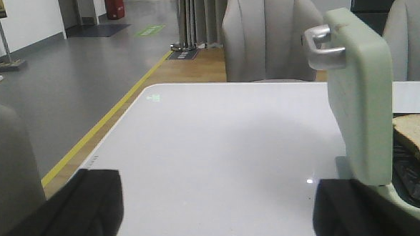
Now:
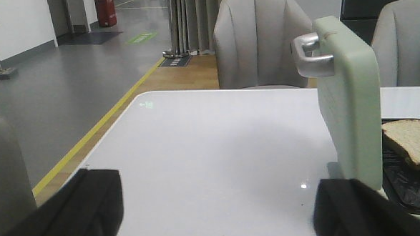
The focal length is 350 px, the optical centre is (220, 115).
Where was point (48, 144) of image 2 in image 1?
[57, 135]
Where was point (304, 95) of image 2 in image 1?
[313, 89]
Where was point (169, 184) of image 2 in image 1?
[177, 176]
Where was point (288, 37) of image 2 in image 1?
[297, 30]
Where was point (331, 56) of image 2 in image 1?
[343, 49]
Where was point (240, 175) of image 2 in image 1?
[248, 168]
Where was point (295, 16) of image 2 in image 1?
[305, 9]
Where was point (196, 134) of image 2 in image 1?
[203, 127]
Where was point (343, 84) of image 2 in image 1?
[354, 77]
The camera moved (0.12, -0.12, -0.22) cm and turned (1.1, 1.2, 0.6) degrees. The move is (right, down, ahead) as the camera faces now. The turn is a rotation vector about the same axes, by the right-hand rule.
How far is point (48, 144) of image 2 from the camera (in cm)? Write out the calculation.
Match in image 1: (57, 135)
Lens distortion: small
With the camera's turn undone = (57, 135) rotated by (-1.1, -1.2, -0.6) degrees = (48, 144)
Shift in x = 48 - 48 = 0 px, too small to triangulate
Estimated depth ~ 235.5 cm
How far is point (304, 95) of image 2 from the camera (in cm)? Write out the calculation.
Match in image 1: (313, 89)
Lens distortion: small
With the camera's turn undone = (313, 89) rotated by (-1.1, -1.2, -0.6) degrees = (305, 95)
Shift in x = 305 - 304 = 1 px, too small to triangulate
Estimated depth ~ 88.1 cm
